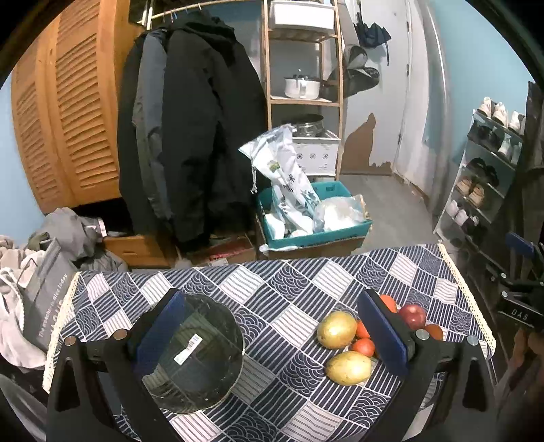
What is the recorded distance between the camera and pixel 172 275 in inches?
17.95

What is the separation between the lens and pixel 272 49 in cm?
72.2

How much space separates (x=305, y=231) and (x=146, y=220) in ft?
1.75

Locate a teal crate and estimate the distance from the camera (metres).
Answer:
[316,218], 0.666 metres

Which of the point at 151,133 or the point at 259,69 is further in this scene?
the point at 259,69

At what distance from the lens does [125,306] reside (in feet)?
1.29

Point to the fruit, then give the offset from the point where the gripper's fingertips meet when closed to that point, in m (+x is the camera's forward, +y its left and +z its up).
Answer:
(336, 330), offset (0.182, -0.112, -0.137)

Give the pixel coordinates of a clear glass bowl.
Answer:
(196, 354)

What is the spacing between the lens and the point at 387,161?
1.69 meters

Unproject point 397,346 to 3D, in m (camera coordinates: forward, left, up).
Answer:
(0.064, -0.052, -0.048)

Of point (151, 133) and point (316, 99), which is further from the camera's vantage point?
point (316, 99)

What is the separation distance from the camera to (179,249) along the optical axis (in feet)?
3.13

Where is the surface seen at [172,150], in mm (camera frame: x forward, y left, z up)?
(483, 259, 208)

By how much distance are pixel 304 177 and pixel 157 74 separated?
603mm

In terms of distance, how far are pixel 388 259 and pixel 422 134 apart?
60.90 inches

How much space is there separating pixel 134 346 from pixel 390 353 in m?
0.11

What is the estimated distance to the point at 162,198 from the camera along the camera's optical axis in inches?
22.69

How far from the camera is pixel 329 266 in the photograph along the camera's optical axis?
1.537ft

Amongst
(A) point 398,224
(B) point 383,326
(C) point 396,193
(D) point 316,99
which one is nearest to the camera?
(B) point 383,326

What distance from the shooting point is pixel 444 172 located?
1.07 metres
